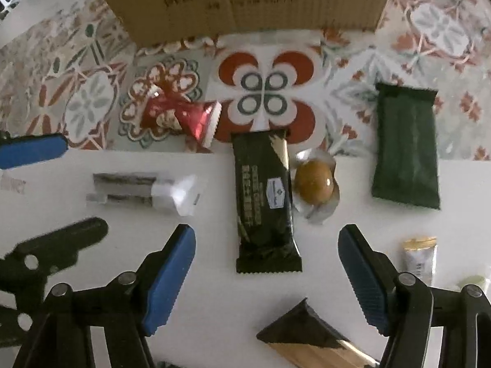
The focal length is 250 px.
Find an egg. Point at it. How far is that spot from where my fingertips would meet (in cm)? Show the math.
Where the fingertips would meet: pixel (269, 228), depth ≈ 12.9 cm
Egg: pixel (314, 180), depth ≈ 14.9 cm
Ahead = object depth − fingertip depth = 14.9 − 12.9 = 2.0 cm
Right of the fingertips ≈ 2.7 cm
Down from the fingertips ≈ -2.3 cm
Distance = √(ahead² + right² + down²) = √(2.0² + 2.7² + (-2.3)²) = 4.1 cm
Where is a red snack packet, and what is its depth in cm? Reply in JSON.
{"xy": [172, 112], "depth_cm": 16.7}
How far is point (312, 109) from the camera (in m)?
0.178
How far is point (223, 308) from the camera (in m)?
0.143
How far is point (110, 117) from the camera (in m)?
0.197
